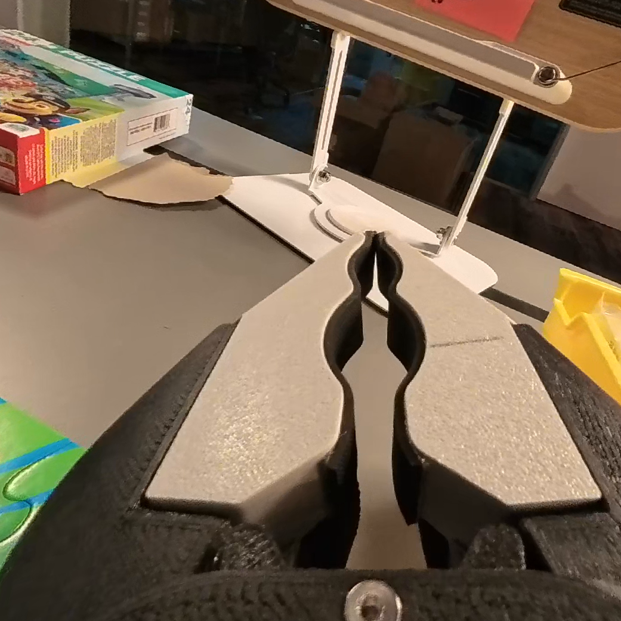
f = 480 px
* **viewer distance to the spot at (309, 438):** 7.5 cm
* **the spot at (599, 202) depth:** 347.9 cm
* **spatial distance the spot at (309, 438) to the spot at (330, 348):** 2.4 cm
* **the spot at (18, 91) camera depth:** 35.9 cm
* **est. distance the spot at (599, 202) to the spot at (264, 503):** 423.0 cm
